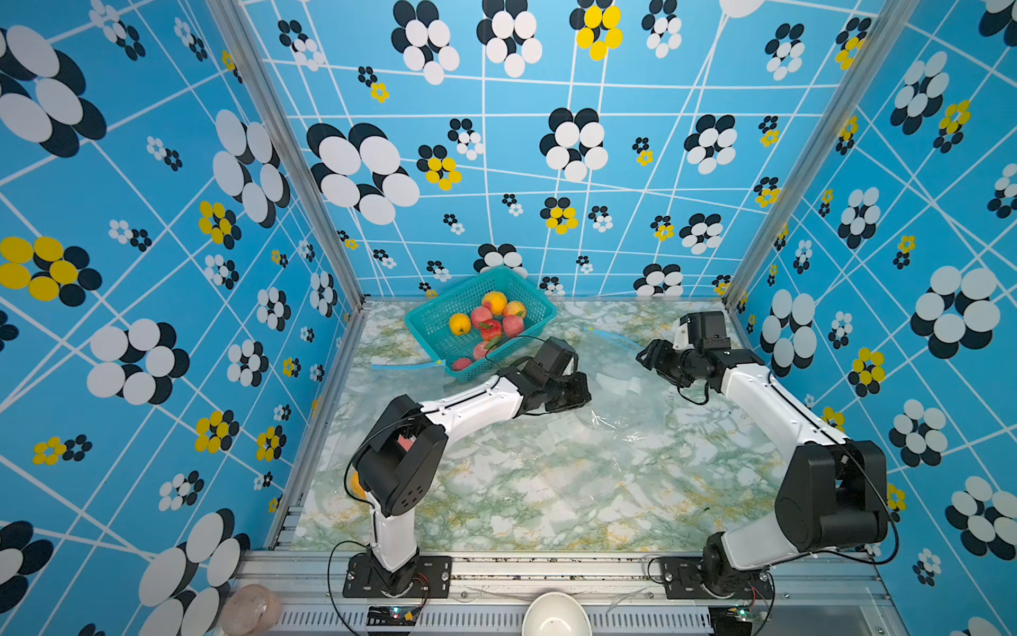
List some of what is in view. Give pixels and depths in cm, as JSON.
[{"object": "yellow round peach", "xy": [460, 323], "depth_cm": 110.2}]
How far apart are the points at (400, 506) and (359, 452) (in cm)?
8.8
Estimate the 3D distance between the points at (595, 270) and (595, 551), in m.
0.760
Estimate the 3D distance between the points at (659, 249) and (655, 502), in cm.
68.7
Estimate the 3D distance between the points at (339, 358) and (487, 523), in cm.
66.0
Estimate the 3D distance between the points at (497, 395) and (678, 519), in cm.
52.1
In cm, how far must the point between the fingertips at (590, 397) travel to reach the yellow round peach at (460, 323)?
43.3
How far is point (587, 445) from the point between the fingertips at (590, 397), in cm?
12.7
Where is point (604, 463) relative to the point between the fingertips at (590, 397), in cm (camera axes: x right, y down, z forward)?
3.6, 15.4, 2.0
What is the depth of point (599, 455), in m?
0.906
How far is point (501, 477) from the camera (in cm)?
88.2
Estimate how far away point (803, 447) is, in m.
0.452
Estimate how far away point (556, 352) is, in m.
0.692
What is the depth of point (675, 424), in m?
0.961
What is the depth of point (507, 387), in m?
0.642
